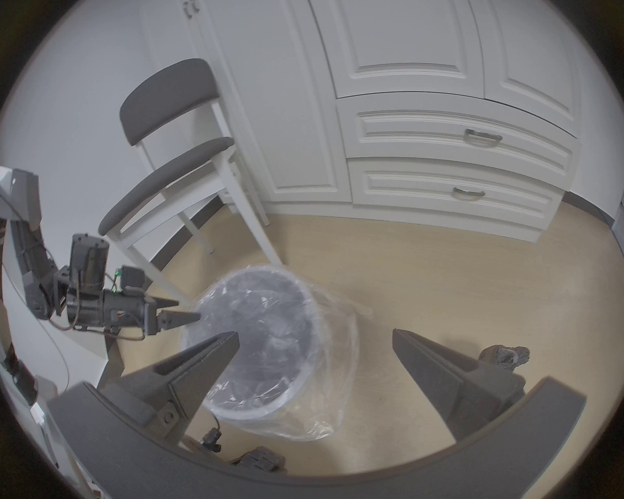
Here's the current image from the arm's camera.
point [213, 309] to point [463, 238] dist (cm): 76.3
point [219, 132]-to-point [224, 193] depth gap (cm): 32.9
range to point [463, 238] (cm): 47.7
point [404, 192] ↔ point [170, 236] distance (cm): 125.6
point [404, 192] distance to camera (cm): 50.7
